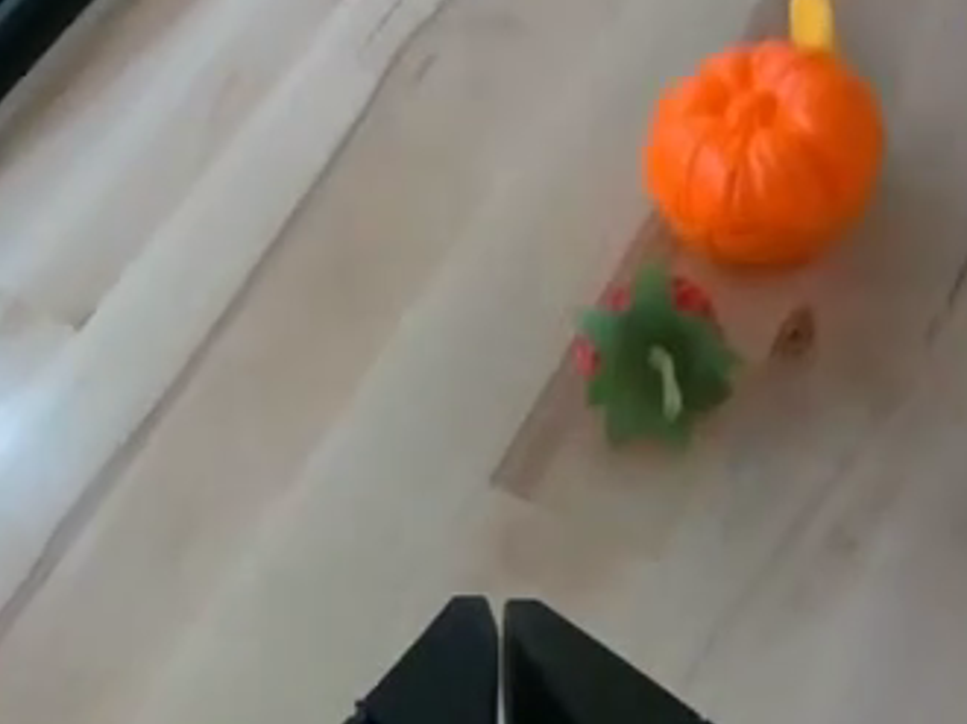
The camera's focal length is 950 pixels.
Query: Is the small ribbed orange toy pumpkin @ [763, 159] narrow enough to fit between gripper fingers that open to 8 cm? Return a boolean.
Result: true
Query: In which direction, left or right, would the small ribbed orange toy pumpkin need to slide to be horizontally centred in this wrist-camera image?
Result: left
